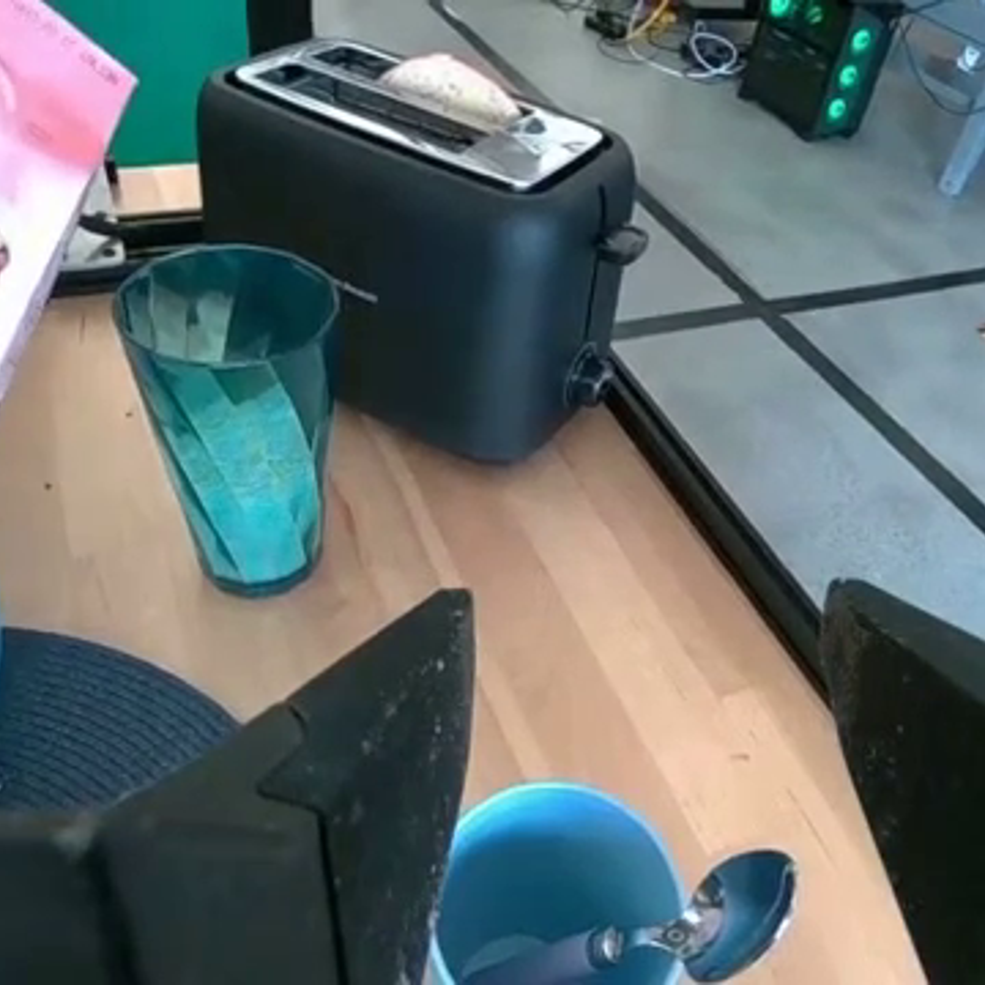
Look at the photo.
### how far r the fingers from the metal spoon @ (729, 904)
6 in

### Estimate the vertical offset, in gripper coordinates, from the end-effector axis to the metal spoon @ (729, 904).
down 5 in

